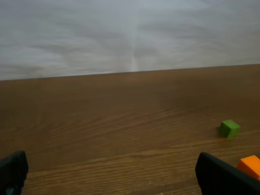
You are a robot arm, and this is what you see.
(1) How far do I need to slide sideways to line up with the green cube at pixel x=230, y=128?
Solution: 9.5in to the right.
(2) Along the direction of approach, how far does the green cube at pixel x=230, y=128 lie ahead of the tips?
Solution: Approx. 9.7in.
